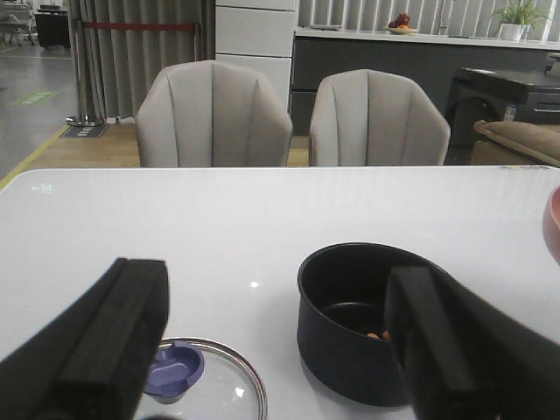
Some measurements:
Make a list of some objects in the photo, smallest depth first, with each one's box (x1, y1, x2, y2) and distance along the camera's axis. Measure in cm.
- beige chair: [136, 60, 292, 167], 142.4 cm
- beige chair: [310, 69, 450, 166], 148.0 cm
- brown cushion: [474, 121, 560, 166], 163.7 cm
- brown cushion: [470, 141, 542, 165], 187.4 cm

